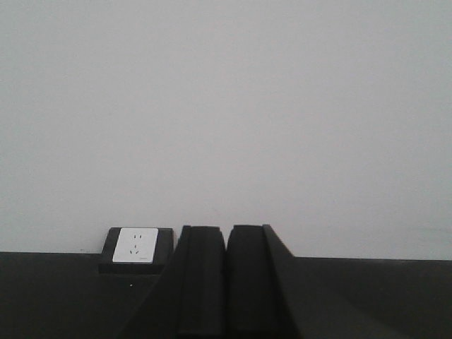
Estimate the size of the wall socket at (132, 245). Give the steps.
True span ≈ 8.2 cm
Edges: (117, 245), (155, 245)
Span in pixels = 155 − 117 = 38 px
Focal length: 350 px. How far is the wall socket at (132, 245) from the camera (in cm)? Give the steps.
Depth = focal length × true span / span in pixels = 350 × 8.2 / 38 = 75.5 cm
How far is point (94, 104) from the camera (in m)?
0.753
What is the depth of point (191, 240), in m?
0.107
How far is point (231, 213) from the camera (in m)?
0.801
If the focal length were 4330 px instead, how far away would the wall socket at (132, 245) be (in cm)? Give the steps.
Depth = focal length × true span / span in pixels = 4330 × 8.2 / 38 = 934.4 cm
